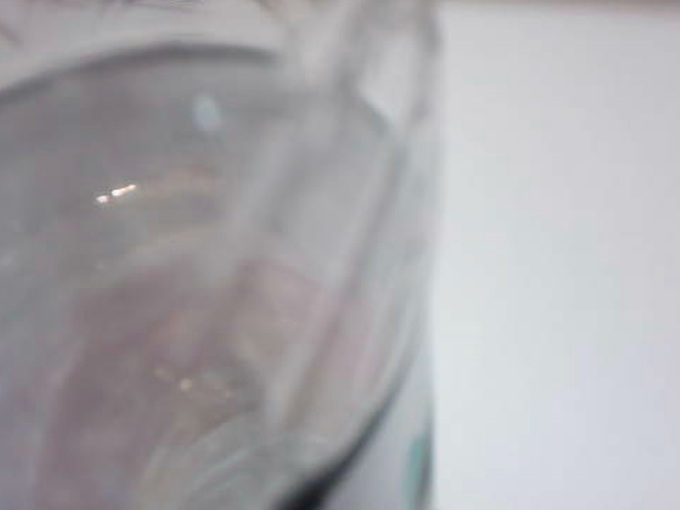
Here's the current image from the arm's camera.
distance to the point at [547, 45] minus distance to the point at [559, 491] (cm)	18.6
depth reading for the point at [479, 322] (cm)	23.4
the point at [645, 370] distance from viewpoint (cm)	21.8
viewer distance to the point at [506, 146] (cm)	30.8
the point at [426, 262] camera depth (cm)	26.1
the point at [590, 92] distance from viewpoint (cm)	33.9
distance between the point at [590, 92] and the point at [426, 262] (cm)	15.1
